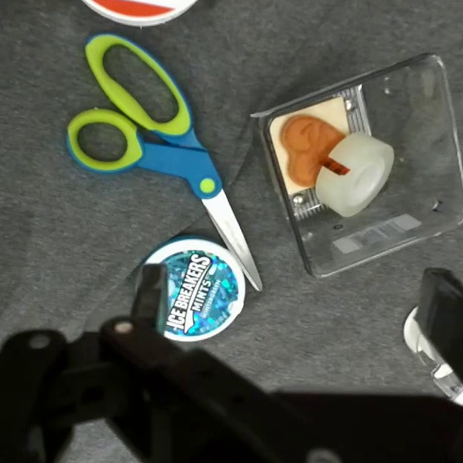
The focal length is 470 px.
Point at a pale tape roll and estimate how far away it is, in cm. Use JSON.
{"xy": [352, 173], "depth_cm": 29.9}
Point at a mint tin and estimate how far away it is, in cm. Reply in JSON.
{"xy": [204, 292], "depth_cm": 33.3}
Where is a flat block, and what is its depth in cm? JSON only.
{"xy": [307, 148], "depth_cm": 30.7}
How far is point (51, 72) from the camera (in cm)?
30.0
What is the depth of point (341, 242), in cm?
30.7
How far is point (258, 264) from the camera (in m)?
0.360
